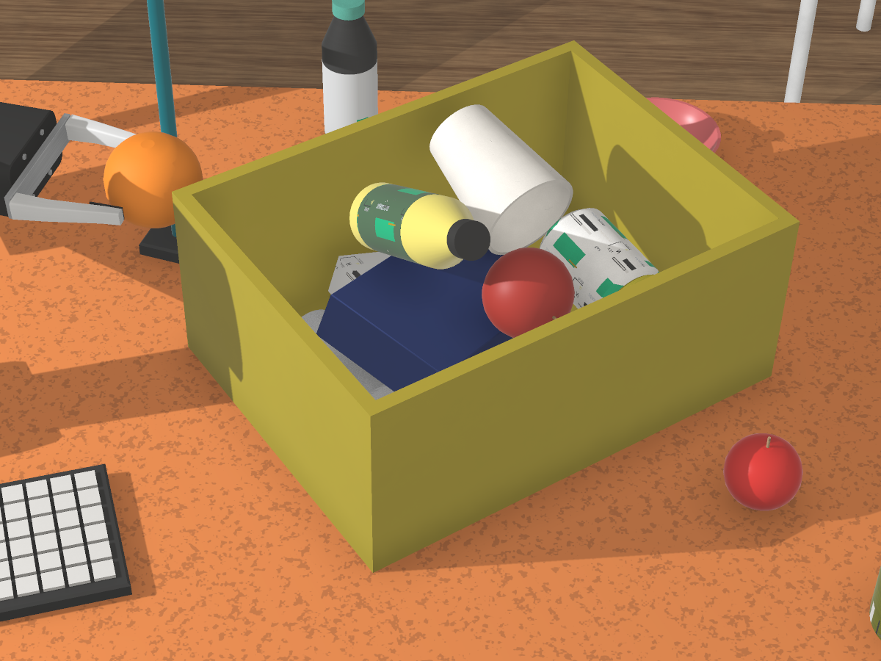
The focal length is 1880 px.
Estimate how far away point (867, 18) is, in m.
3.618
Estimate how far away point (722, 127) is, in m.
1.864
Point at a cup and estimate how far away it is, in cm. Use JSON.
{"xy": [499, 178], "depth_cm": 152.5}
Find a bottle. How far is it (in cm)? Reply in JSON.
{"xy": [349, 67], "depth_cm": 174.9}
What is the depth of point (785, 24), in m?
3.651
